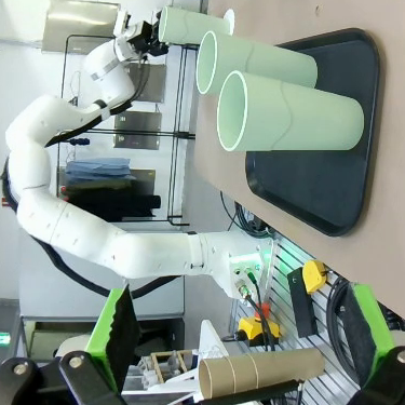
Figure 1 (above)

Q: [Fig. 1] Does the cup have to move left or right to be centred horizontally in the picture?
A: left
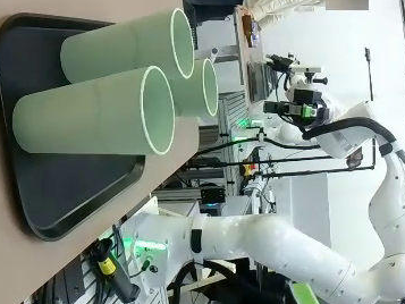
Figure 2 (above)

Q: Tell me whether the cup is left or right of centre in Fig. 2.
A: left
